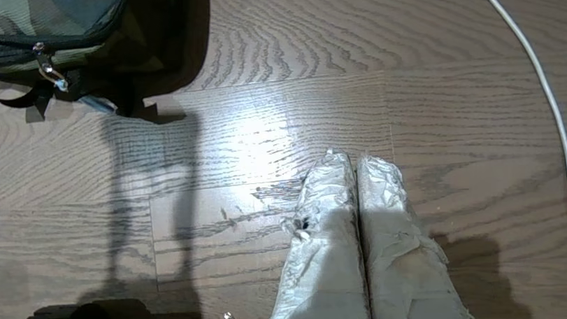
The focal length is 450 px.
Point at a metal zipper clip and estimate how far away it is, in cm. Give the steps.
Pixel: (49, 73)
Endpoints: (34, 46), (62, 91)
Apparent size = sqrt((62 - 34)^2 + (91 - 46)^2) = 53 px
Actual size ≈ 5.8 cm
Distance from the camera = focal length * actual size / apparent size = 450 * 5.8 / 53 = 49.2 cm
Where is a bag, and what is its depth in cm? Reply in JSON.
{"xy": [47, 16], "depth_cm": 44.0}
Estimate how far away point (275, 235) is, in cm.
59.1
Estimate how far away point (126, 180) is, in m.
0.60
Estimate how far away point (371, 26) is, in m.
0.58
